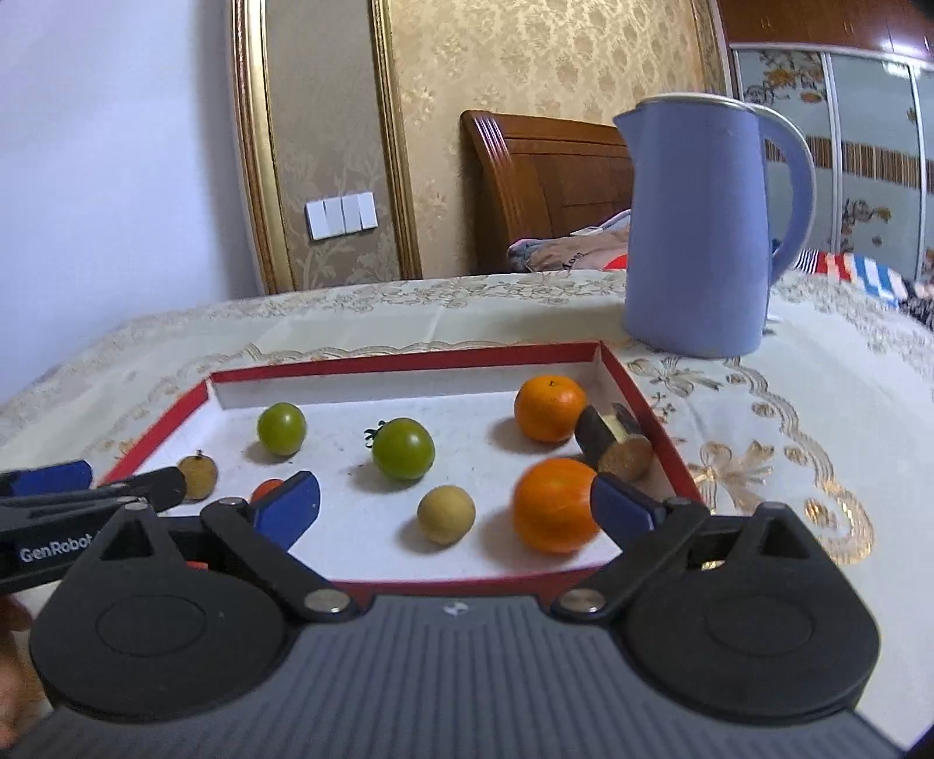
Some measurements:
Adding atmospheric haze in post, where far objects fade toward gray, which of the lilac plastic jug or the tan round longan would fade more toward gray? Answer: The lilac plastic jug.
If this photo were rotated 90 degrees counterclockwise, would the lilac plastic jug be below or above the tan round longan? Answer: Above.
Drag the lilac plastic jug horizontally toward the nearest side edge of the frame. Which of its sides is at the back, right or left? Answer: Left.
If a banner gradually covered the image from the top down, which of the lilac plastic jug or the tan round longan would be hidden first? Answer: The lilac plastic jug.
With view-space z negative in front of the camera, would the lilac plastic jug or the tan round longan have a z of smaller magnitude? Answer the tan round longan or the lilac plastic jug. Answer: The tan round longan.
